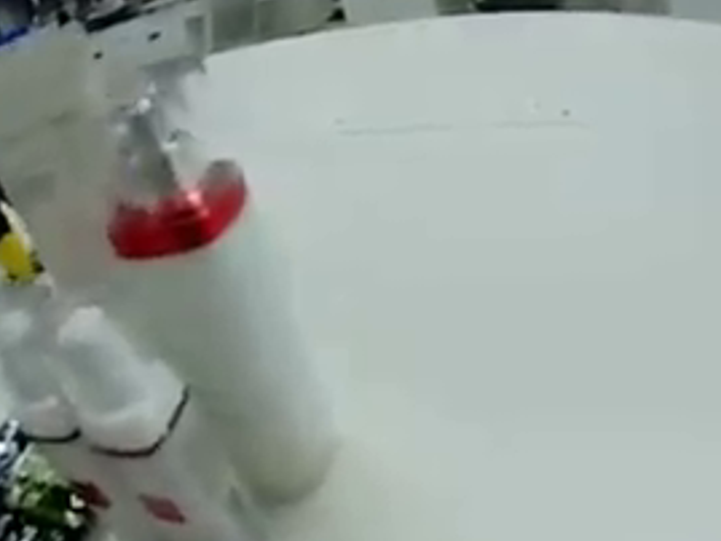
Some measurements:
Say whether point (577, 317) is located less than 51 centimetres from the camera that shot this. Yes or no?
Yes.
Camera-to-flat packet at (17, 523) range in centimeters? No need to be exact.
21
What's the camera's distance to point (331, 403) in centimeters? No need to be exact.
25
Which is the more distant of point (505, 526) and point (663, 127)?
point (663, 127)
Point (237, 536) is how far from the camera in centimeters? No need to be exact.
17
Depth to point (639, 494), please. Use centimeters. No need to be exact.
18
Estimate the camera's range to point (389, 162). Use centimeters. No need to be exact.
46
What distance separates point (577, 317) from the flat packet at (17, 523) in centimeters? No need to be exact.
29
